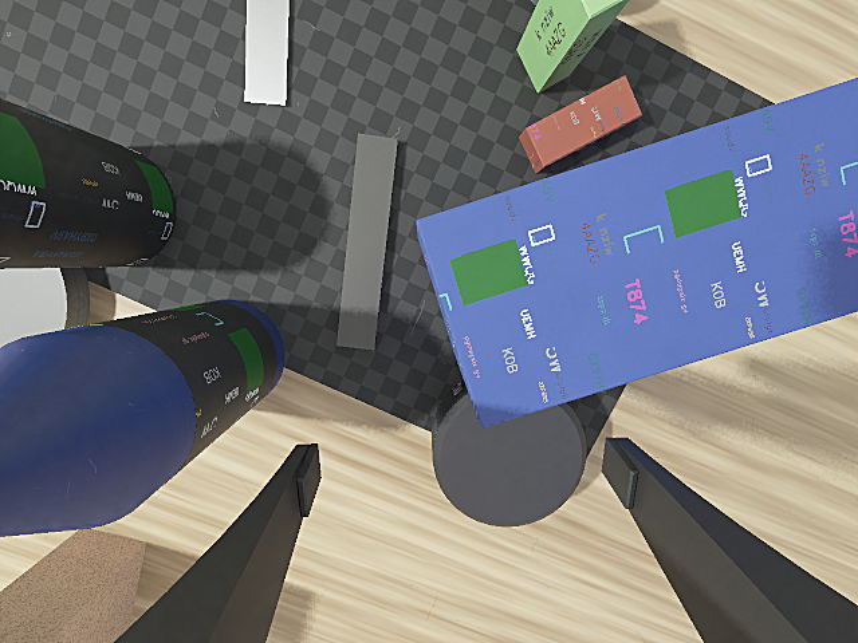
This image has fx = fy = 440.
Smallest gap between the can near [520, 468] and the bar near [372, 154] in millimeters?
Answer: 51 millimeters
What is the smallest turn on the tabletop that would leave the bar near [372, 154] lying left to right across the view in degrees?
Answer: 83°
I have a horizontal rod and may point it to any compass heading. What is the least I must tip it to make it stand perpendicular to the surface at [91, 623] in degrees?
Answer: 0°
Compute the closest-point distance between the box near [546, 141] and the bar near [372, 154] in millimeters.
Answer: 68 millimeters
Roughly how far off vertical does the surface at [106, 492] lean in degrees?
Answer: 29°
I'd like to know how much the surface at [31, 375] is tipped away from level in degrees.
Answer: 61°
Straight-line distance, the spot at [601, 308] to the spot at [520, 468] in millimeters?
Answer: 122 millimeters
